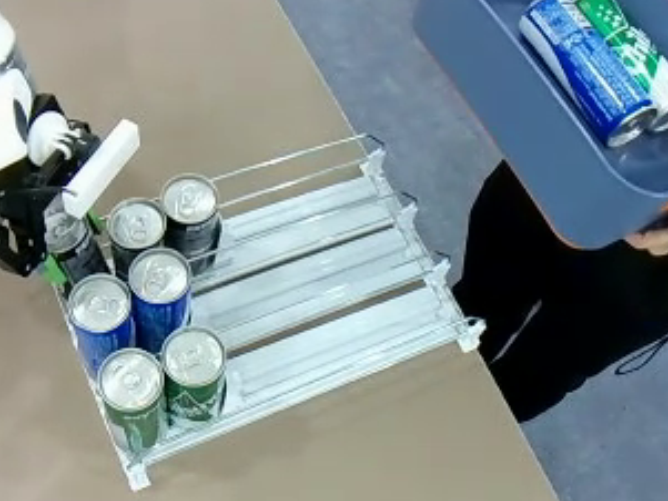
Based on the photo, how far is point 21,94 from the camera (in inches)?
20.63

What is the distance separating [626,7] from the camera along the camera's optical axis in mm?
659

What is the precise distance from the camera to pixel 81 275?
2.252ft

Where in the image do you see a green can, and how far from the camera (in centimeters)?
[635, 45], 62.2 centimeters

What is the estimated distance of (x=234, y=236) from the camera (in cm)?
83.1

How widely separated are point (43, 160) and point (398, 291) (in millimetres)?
415

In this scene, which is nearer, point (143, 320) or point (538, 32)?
point (538, 32)

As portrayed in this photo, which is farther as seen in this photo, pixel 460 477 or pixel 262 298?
pixel 262 298

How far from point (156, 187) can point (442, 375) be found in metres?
0.365

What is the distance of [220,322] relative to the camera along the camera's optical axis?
0.781m

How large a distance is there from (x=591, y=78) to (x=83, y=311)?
442 mm

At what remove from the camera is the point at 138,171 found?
85.8 cm

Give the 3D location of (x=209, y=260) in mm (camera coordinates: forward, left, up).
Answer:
(780, 122, -9)

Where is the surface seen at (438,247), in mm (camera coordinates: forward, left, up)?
(1950, -254, 10)

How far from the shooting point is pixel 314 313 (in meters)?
0.802

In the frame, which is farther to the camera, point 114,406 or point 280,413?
point 280,413

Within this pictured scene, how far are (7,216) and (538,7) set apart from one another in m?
0.453

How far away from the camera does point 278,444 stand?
73.5 cm

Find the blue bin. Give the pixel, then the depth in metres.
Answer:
(489, 52), 0.596 metres
